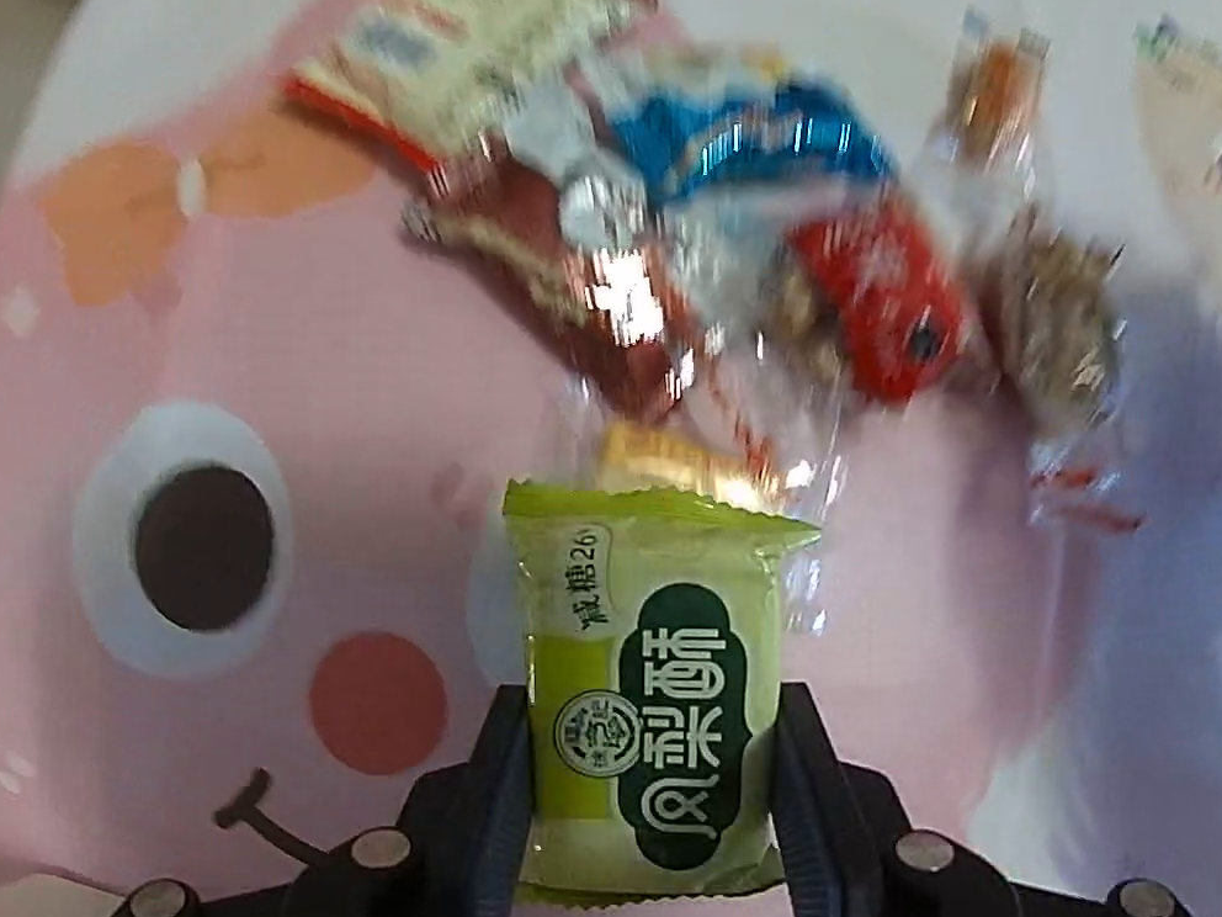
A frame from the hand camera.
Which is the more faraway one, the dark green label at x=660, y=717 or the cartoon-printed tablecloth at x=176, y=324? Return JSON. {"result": "cartoon-printed tablecloth"}
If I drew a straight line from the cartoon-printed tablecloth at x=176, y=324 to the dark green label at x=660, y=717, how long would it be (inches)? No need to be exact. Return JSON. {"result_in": 6}
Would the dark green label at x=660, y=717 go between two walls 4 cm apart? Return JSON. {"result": true}
